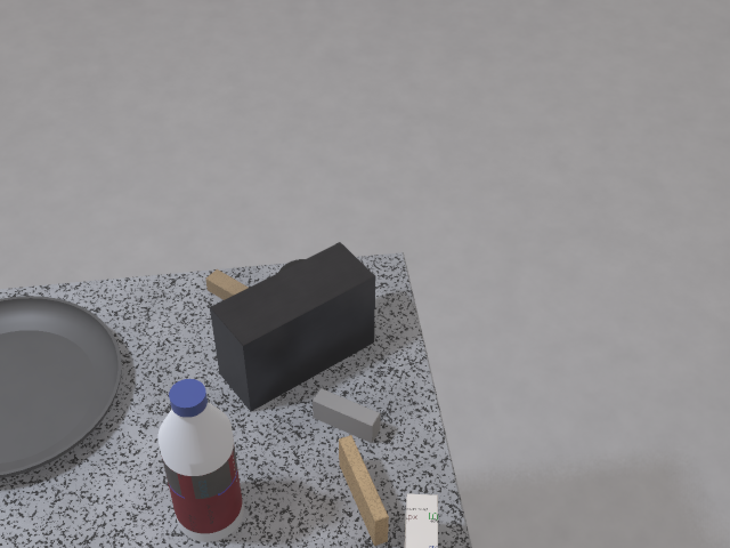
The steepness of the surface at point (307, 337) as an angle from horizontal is 90°.
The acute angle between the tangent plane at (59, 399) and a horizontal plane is 0°.
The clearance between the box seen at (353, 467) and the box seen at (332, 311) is 4.2 in.
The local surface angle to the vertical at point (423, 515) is 90°.
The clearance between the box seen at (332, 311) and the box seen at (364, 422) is 1.4 in.
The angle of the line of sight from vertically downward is 44°.
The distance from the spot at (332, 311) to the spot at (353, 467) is 6.5 in.
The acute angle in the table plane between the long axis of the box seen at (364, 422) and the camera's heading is 63°.
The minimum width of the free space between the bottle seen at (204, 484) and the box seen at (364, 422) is 4.4 in.
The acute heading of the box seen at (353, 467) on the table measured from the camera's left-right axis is 69°.
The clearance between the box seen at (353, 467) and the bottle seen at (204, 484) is 4.0 in.
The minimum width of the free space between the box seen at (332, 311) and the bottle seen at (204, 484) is 3.5 in.
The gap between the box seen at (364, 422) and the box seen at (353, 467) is 1.1 in.
